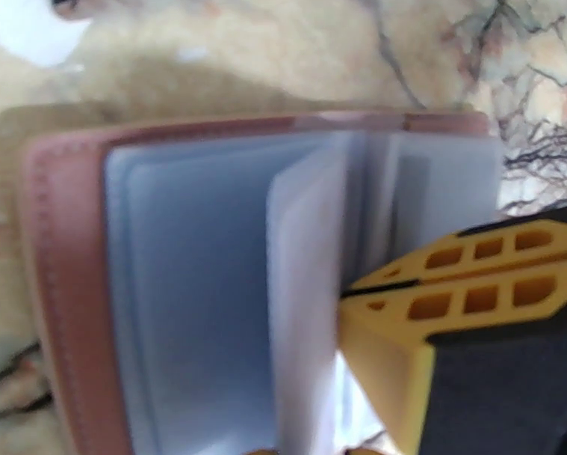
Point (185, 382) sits 97 millimetres from the camera.
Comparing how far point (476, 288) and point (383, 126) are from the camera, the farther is point (383, 126).
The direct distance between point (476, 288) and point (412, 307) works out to 15 millimetres.
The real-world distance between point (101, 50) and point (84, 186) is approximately 24 millimetres.
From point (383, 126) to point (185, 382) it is 84 millimetres.
